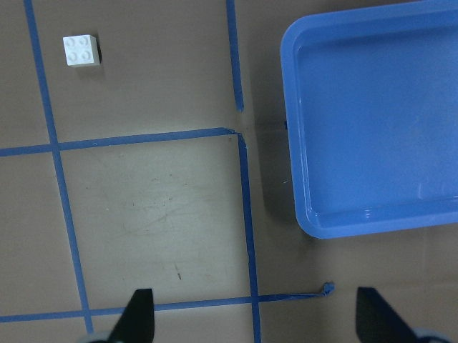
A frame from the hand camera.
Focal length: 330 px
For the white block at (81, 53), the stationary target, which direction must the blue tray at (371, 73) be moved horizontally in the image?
left

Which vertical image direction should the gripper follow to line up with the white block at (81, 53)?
up

